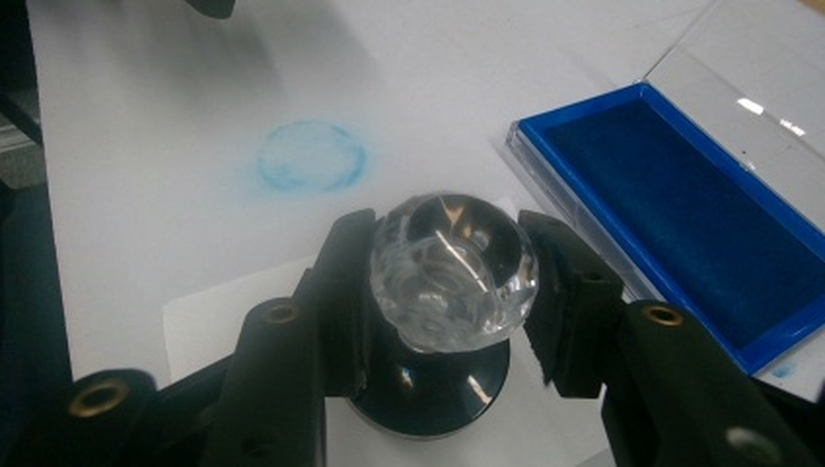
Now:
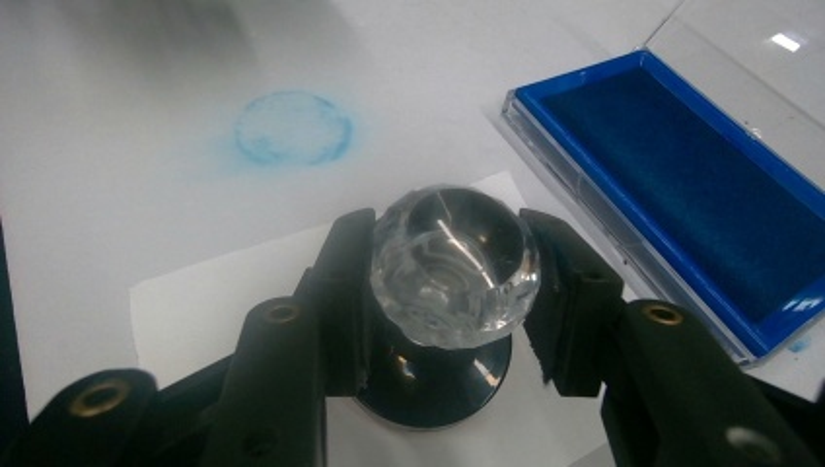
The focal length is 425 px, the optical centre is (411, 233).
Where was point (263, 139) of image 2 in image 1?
[284, 166]
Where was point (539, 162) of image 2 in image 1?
[540, 190]
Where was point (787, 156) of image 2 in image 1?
[782, 185]
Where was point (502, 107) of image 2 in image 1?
[507, 137]
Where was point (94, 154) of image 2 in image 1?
[133, 180]
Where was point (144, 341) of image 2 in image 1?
[176, 352]
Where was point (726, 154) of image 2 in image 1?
[719, 185]
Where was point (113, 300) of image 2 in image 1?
[149, 314]
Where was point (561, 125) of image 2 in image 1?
[561, 156]
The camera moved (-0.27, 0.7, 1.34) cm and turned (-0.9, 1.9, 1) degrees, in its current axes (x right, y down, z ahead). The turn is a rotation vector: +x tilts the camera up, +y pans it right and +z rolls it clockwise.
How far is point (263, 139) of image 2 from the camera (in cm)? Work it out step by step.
Match in image 1: (284, 166)
Lens distortion: small
With the camera's turn undone = (284, 166) rotated by (0.9, -1.9, -1) degrees = (267, 161)
Shift in y = 161 - 139 = 22 px
Pixels from centre = 161 - 233 = -72 px
Depth = (focal length × move down - pixels from centre × move ahead) / shift = (425 × 0.7 - (-72) × 1.34) / 22 = (297.5 - (-96.48)) / 22 = 393.98 / 22 = 17.9 cm
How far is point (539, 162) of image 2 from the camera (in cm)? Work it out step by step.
Match in image 1: (540, 190)
Lens distortion: small
With the camera's turn undone = (540, 190) rotated by (0.9, -1.9, -1) degrees = (524, 182)
Shift in y = 182 - 162 = 20 px
Pixels from centre = 182 - 233 = -51 px
Depth = (focal length × move down - pixels from centre × move ahead) / shift = (425 × 0.7 - (-51) × 1.34) / 20 = (297.5 - (-68.34)) / 20 = 365.84 / 20 = 18.3 cm
